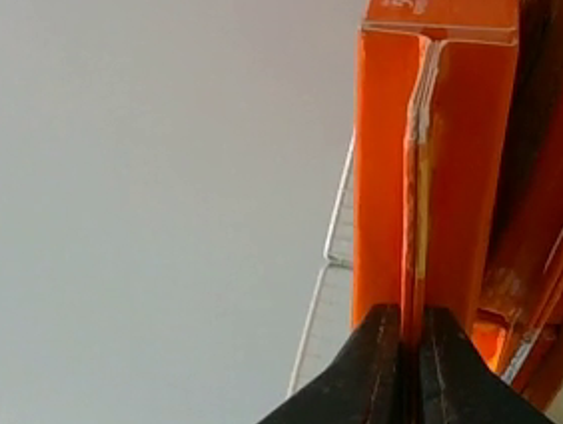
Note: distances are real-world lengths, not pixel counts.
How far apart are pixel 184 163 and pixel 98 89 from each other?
0.059 metres

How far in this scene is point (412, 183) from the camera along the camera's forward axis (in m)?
0.125

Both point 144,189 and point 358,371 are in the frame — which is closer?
point 358,371

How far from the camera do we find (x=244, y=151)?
0.432 meters

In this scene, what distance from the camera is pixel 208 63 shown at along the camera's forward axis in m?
0.400

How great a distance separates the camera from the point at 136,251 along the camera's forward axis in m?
0.501

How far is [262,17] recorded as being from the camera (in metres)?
0.377

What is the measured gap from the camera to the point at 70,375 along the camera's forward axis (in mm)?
601

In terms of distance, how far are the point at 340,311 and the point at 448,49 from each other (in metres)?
0.339

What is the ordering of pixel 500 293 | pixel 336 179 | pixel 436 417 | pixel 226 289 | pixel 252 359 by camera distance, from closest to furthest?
pixel 436 417, pixel 500 293, pixel 336 179, pixel 226 289, pixel 252 359

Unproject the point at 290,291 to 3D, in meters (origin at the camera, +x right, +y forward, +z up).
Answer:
(0.007, 0.498, -0.049)

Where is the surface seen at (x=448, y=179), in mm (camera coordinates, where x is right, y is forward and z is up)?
(27, 127, 5)

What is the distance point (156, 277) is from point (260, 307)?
0.221 ft

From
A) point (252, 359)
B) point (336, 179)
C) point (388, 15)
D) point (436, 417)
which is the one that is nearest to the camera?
point (436, 417)

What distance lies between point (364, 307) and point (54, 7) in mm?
301

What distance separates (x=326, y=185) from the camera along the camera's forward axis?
43.7 cm

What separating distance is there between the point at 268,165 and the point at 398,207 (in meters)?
0.305

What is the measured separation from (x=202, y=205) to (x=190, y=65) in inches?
3.67

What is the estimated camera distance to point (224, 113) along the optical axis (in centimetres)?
41.9

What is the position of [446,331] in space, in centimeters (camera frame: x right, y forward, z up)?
(2.6, 12.1, -1.9)

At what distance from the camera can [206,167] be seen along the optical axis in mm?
445

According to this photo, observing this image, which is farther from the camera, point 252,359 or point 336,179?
point 252,359
